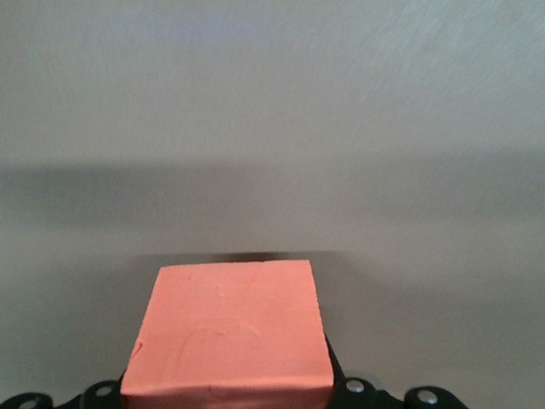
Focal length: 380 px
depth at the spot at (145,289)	8 inches
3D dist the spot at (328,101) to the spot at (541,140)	4 inches
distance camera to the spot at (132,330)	8 inches
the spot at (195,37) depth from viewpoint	6 inches
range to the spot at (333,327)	8 inches
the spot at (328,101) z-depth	6 inches
